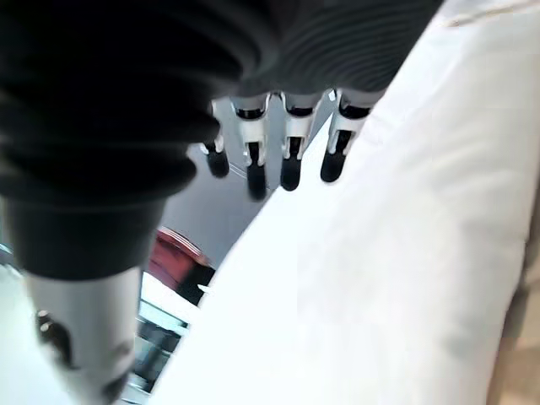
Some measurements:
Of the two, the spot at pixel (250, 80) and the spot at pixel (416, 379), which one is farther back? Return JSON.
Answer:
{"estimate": "spot at pixel (416, 379)"}
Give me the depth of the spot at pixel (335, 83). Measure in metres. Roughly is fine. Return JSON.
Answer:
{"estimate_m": 0.09}
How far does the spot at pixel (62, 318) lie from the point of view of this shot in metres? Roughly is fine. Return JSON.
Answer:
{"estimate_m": 0.07}
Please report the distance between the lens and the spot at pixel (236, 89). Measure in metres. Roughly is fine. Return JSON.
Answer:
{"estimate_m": 0.08}
